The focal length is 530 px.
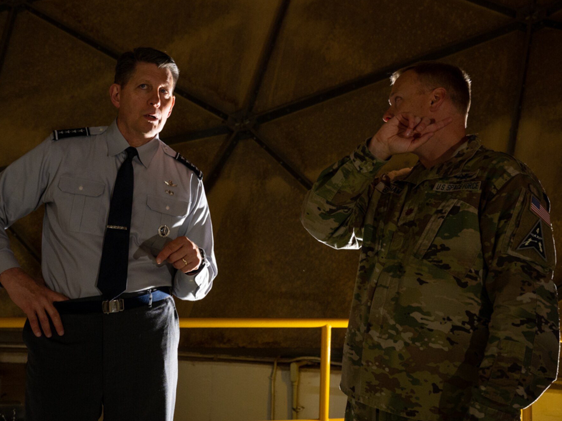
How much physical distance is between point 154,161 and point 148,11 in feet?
11.3

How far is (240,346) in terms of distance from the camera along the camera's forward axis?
5.64 metres

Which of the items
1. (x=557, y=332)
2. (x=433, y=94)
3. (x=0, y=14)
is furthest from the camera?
(x=0, y=14)

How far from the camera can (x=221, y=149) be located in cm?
556

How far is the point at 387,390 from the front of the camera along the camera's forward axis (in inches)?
72.1

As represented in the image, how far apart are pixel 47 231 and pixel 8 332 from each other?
4.21m

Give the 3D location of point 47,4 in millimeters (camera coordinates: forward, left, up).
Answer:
(5406, 2387, 2109)

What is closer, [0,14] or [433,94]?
[433,94]

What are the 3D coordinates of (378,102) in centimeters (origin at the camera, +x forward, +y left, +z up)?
(530, -96, 107)

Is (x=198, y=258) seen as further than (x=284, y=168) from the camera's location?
No

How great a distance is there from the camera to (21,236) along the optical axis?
5.55 meters

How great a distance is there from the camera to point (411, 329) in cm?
182

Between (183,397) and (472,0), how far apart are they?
4.96 meters

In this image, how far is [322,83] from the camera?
17.5ft

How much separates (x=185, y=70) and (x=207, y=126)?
614 millimetres

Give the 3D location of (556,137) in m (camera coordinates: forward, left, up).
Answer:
(4.94, -2.53, 0.67)

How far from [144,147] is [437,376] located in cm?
160

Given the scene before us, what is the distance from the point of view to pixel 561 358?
192 inches

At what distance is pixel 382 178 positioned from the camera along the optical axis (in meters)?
2.28

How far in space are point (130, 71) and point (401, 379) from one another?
1.81m

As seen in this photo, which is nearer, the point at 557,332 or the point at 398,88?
the point at 557,332

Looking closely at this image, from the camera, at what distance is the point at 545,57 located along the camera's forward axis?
495cm

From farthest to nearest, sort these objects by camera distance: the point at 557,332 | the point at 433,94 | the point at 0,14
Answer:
the point at 0,14 → the point at 433,94 → the point at 557,332
